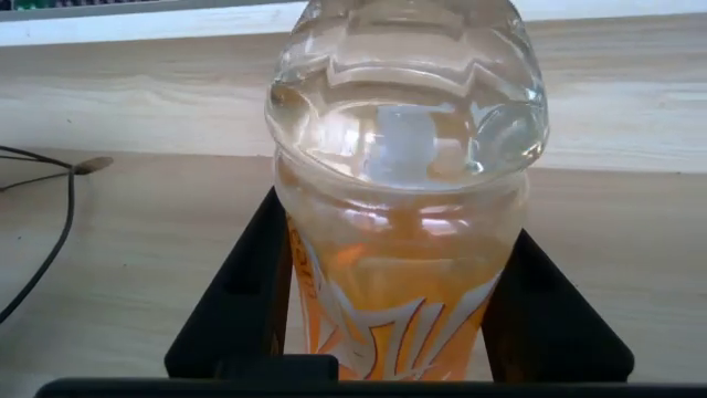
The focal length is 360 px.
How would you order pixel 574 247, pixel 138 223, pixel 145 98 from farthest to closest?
pixel 145 98 → pixel 138 223 → pixel 574 247

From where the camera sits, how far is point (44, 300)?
9.91 inches

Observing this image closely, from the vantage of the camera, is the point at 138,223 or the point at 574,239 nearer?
the point at 574,239

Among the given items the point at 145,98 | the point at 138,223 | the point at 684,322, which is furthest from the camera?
the point at 145,98

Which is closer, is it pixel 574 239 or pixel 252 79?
pixel 574 239

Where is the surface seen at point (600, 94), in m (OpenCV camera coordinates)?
(0.189, -0.078, 0.271)

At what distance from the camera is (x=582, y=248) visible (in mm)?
241

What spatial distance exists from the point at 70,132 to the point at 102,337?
356mm

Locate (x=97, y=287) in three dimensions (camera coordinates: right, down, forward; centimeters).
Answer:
(-17.7, 6.3, 25.4)

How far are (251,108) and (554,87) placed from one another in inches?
10.70

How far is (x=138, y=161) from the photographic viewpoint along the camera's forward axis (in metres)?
0.424

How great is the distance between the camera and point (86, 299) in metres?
0.247

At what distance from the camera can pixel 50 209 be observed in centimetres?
35.6

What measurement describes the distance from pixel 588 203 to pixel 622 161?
0.059m

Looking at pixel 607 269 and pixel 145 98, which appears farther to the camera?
pixel 145 98

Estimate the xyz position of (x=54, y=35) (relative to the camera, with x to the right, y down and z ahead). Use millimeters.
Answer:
(-241, -133, 296)

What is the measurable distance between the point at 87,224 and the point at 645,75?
465 mm

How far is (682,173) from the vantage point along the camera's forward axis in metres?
0.291

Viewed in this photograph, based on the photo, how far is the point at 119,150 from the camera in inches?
17.77

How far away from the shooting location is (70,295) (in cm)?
25.1

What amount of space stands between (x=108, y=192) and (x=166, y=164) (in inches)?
2.54

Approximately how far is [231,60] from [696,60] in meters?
0.360

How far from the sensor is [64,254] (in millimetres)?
292
